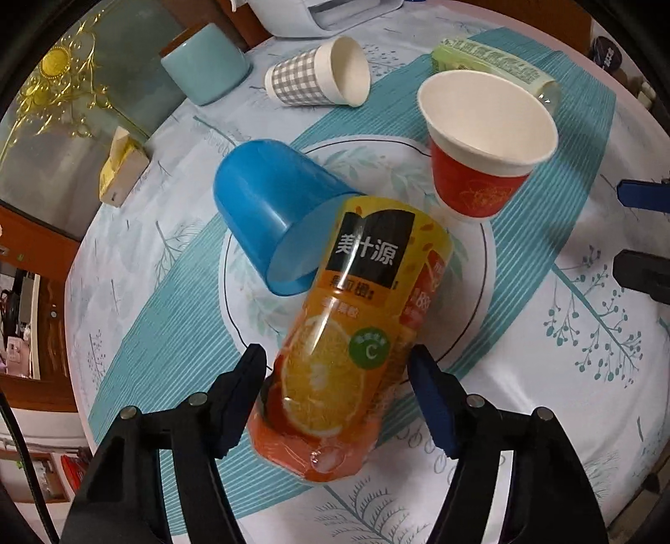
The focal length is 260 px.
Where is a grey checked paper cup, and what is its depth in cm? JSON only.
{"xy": [331, 74], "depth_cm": 14.9}
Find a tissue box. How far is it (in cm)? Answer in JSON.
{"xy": [126, 163], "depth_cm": 26.9}
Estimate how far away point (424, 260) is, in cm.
9.6
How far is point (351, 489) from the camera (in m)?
0.124
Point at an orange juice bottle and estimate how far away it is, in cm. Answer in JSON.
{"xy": [315, 422], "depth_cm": 8.7}
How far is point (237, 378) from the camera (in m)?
0.085
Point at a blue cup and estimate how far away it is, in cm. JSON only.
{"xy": [280, 204], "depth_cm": 11.4}
